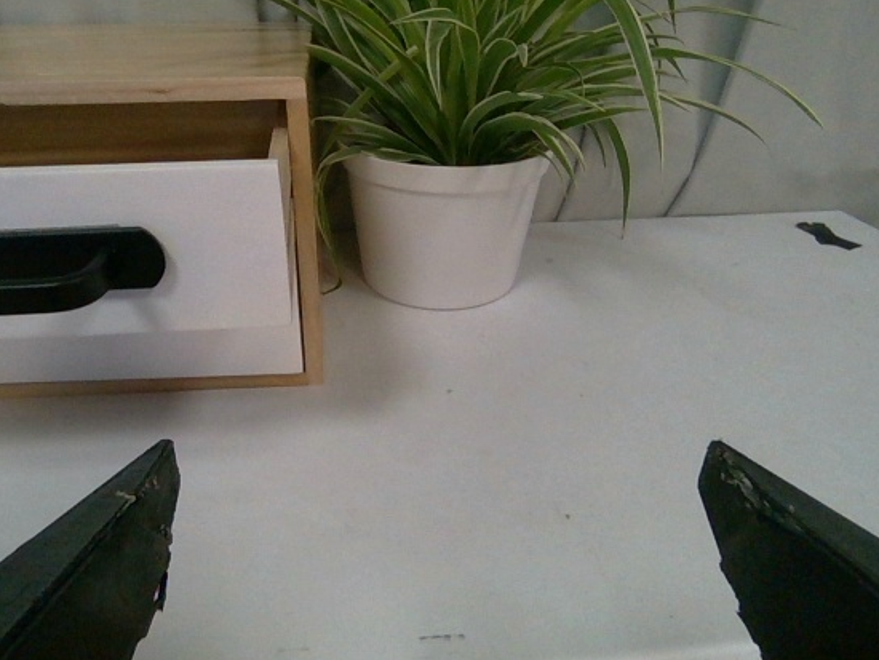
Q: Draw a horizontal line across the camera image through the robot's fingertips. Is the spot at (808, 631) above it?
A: No.
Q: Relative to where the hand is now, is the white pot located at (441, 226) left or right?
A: Right.
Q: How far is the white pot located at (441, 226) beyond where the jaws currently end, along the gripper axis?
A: 37.2 cm.
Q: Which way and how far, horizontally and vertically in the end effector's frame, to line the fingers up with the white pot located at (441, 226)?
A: Right: 4.1 cm; down: 11.4 cm.
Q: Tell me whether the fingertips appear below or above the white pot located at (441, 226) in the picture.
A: Below.
